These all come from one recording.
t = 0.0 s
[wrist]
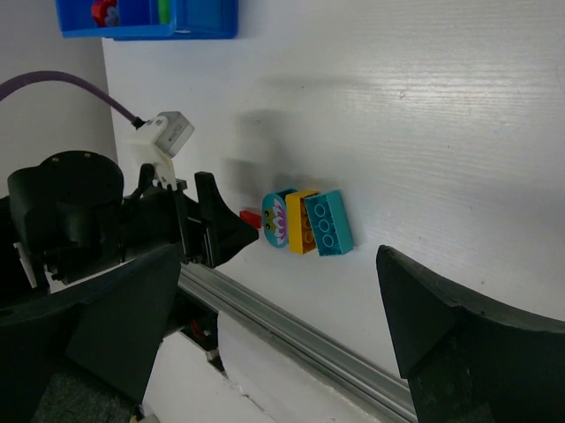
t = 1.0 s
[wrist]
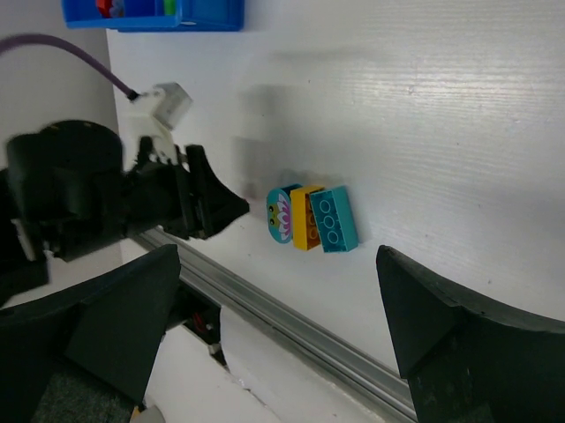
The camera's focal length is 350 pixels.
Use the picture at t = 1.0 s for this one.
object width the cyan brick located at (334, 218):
3.8 centimetres
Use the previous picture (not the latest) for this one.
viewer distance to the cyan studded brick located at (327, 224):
34.9 centimetres
